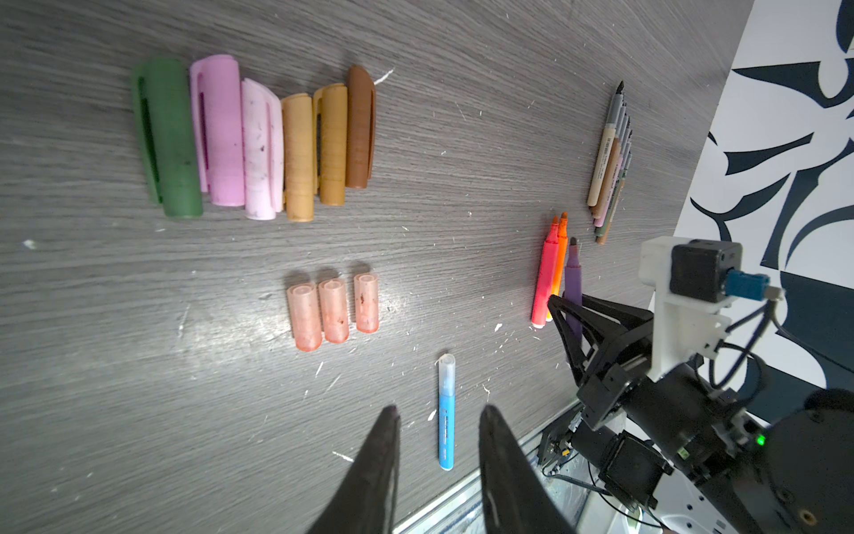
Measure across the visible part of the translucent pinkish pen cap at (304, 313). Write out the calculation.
Real size ≈ 3.8 cm
Endpoints: (300, 284), (311, 350)
Apparent size = √((311 - 300)² + (350 - 284)²) = 67 px
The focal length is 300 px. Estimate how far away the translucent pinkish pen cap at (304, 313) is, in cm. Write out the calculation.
Depth = focal length · real size / apparent size = 300 · 3.8 / 67 = 17.0 cm
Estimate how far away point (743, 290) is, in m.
0.172
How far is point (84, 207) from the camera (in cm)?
11.7
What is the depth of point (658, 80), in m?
0.379
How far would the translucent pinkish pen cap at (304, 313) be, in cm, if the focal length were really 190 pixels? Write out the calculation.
Depth = focal length · real size / apparent size = 190 · 3.8 / 67 = 10.8 cm
